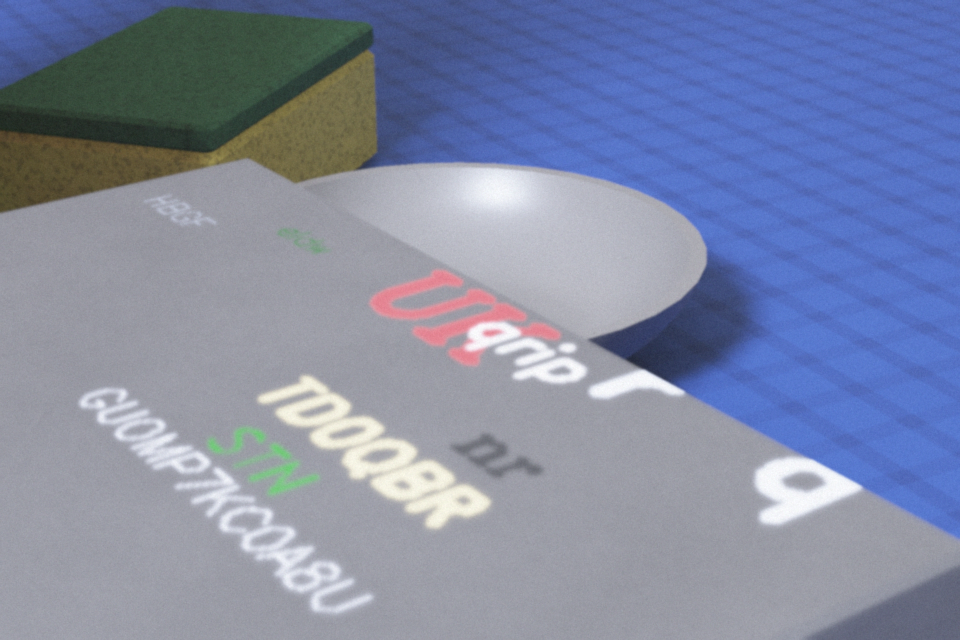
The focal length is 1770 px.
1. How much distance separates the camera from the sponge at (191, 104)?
370 mm.
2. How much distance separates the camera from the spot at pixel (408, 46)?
539 mm.
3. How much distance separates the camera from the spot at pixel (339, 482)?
161 mm.
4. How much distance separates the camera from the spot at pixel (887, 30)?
551 mm.
